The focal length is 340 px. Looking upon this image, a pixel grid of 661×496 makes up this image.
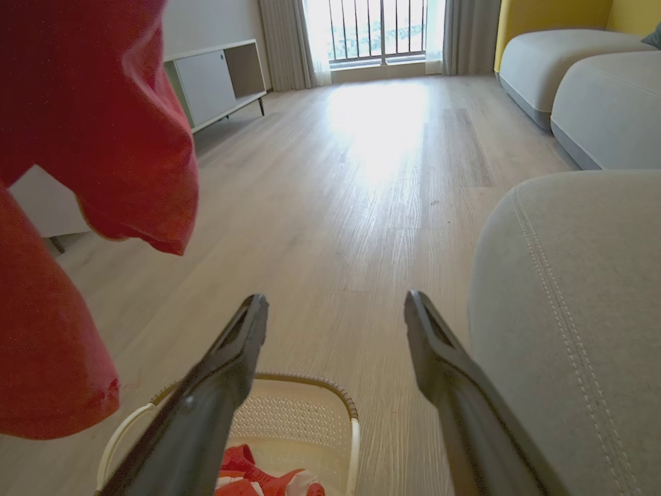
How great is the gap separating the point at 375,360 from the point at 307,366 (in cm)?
13.2

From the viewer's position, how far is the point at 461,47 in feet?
9.209

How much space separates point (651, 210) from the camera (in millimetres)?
324

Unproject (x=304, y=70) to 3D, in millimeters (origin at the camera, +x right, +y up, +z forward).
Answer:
(-231, 1607, 3096)

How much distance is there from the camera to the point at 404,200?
3.799 feet

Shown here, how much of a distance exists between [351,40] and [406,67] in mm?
547

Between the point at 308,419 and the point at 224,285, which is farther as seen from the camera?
the point at 224,285

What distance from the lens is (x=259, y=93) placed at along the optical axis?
2.329 m

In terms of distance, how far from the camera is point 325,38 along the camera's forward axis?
3030 mm

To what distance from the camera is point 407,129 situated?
5.876ft

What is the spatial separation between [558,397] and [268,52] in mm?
3462

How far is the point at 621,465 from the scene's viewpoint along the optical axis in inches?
7.10

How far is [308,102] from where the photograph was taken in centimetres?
269.1

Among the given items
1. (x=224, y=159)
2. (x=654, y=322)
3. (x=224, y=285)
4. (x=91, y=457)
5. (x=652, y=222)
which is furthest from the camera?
(x=224, y=159)

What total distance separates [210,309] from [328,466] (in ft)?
1.572

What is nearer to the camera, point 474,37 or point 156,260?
point 156,260

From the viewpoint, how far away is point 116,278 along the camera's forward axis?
1017mm

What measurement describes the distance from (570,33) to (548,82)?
598 millimetres

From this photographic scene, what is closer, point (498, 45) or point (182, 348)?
point (182, 348)

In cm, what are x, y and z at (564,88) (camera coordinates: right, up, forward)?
(87.1, 59.3, 124.5)

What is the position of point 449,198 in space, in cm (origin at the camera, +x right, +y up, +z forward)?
(39.5, 16.4, 113.3)

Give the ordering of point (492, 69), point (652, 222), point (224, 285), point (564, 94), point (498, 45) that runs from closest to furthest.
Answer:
1. point (652, 222)
2. point (224, 285)
3. point (564, 94)
4. point (498, 45)
5. point (492, 69)

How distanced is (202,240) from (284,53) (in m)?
2.581
